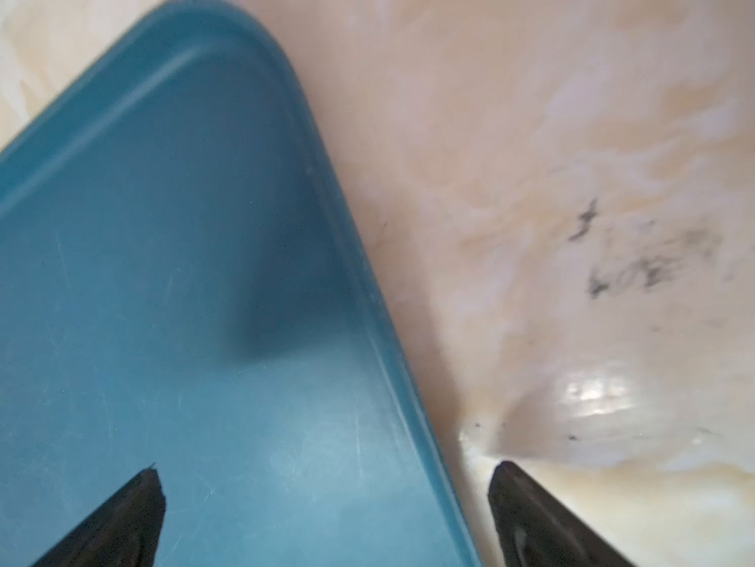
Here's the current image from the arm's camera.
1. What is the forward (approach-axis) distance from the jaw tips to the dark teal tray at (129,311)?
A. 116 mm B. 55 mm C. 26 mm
B. 55 mm
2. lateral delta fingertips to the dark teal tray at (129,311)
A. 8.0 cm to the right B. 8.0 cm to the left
B. 8.0 cm to the left
